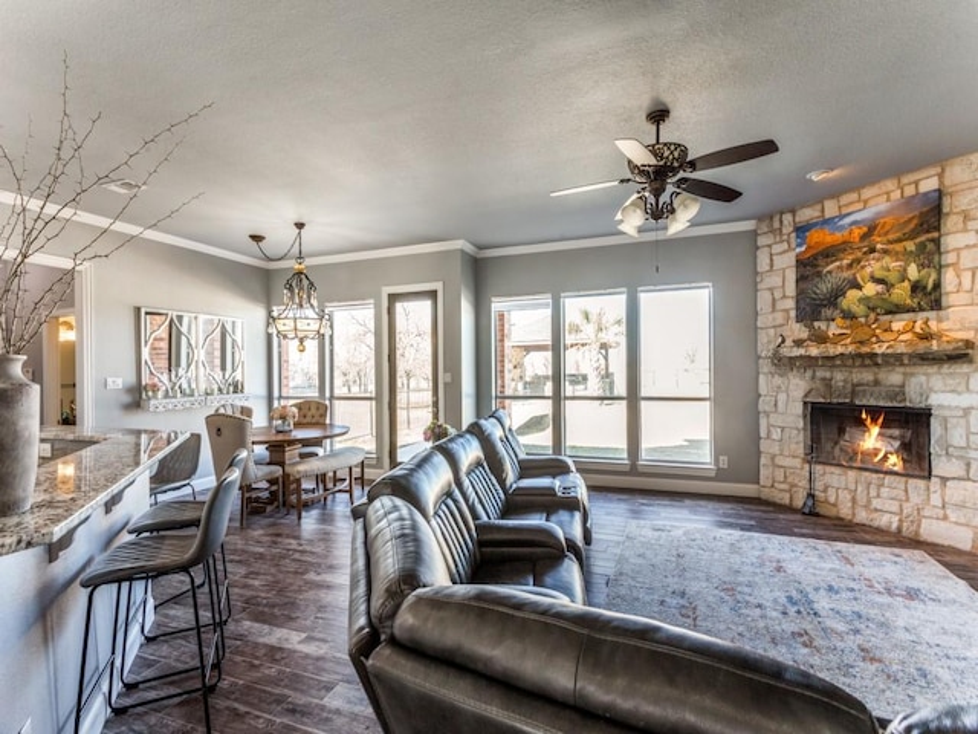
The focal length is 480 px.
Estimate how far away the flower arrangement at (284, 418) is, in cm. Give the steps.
Endpoints: (270, 416), (298, 416)
Physical span ≈ 28.8 cm
Span in the image = 298 − 270 = 28 px
Depth = focal length × physical span ÷ span in the image = 480 × 28.8 ÷ 28 = 493.7 cm
